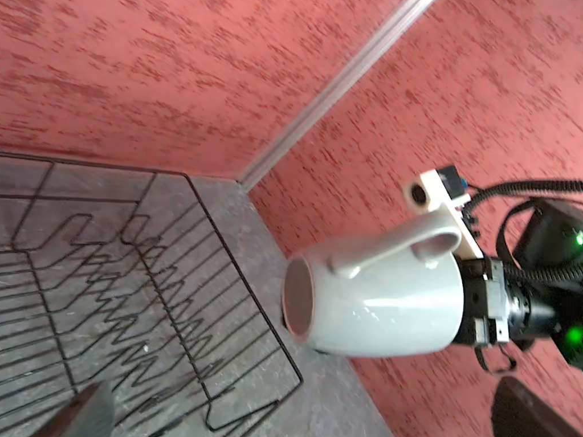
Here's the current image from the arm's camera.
Operator: Is the mug at (372,291) positioned to the left or right of the gripper in this frame?
Robot: right
Operator: What's the approach-axis offset to the mug at (372,291) from the fingertips? In inches, please. A rough figure will do.
Robot: 5 in
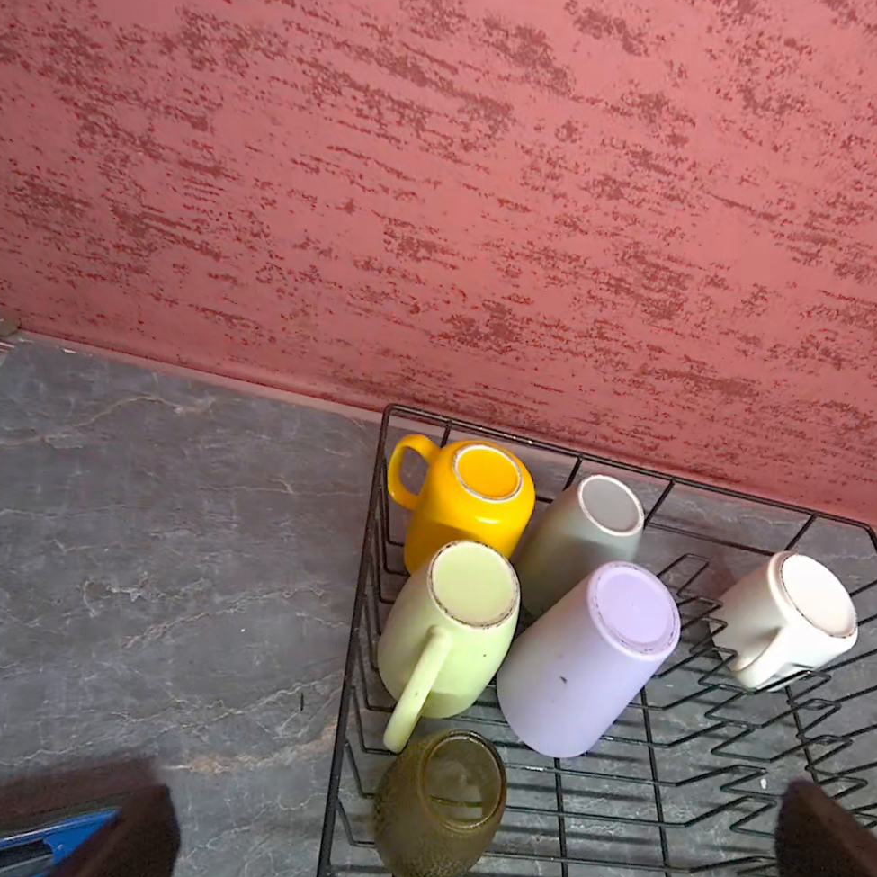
Operator: Is the white mug at (784,609) positioned to the left or right of the gripper in this frame?
Robot: right
Operator: What's the approach-axis offset to the white mug at (784,609) from the fingertips? In inches, please. A rough figure will do.
Robot: 12 in
